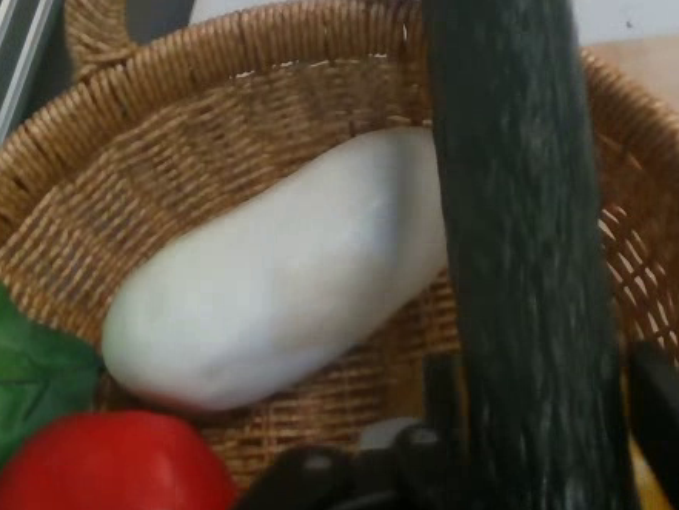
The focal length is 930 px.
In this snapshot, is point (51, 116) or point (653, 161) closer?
point (653, 161)

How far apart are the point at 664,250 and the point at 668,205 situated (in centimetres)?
1.3

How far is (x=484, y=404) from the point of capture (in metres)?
0.15

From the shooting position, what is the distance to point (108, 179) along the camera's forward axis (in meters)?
0.30

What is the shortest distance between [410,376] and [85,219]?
116mm

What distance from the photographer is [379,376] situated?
0.30 m

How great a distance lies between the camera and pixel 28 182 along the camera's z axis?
0.29 m

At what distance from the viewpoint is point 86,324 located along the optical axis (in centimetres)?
30.5

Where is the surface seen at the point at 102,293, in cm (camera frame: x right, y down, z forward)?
(-7.7, 1.3, 30.8)

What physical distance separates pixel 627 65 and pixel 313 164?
0.419ft

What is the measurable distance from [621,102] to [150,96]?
14.4 cm

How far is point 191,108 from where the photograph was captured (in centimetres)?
30.4

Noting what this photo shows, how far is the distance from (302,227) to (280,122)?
0.06 metres

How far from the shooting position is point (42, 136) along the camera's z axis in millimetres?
287

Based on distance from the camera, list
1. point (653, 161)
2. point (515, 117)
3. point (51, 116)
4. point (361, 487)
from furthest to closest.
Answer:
point (51, 116) > point (653, 161) > point (515, 117) > point (361, 487)

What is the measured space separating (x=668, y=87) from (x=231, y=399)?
0.18 m

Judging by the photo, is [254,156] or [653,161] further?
[254,156]

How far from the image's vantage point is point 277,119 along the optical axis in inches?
12.09

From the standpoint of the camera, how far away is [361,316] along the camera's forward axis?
268 millimetres

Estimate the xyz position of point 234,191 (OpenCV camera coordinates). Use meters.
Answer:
(-0.035, -0.021, 0.315)

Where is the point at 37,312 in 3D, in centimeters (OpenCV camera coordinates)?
(-9.3, 1.8, 29.3)

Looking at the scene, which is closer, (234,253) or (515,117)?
(515,117)

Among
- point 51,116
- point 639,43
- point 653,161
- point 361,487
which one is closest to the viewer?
point 361,487
